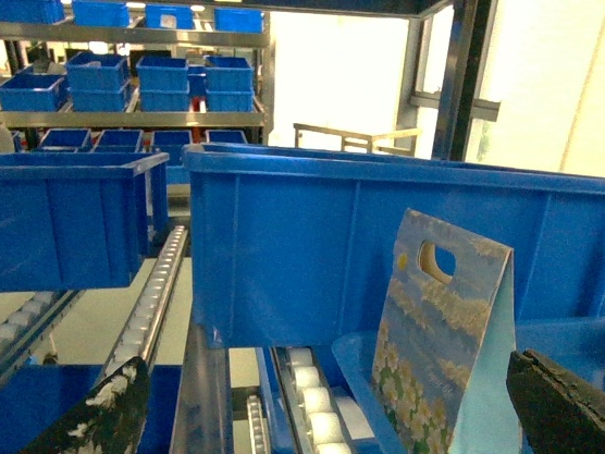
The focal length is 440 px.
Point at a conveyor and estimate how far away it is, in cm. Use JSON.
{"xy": [318, 437], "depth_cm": 32.5}
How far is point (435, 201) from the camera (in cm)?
39.5
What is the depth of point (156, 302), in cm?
58.9
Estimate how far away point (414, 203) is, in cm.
39.0
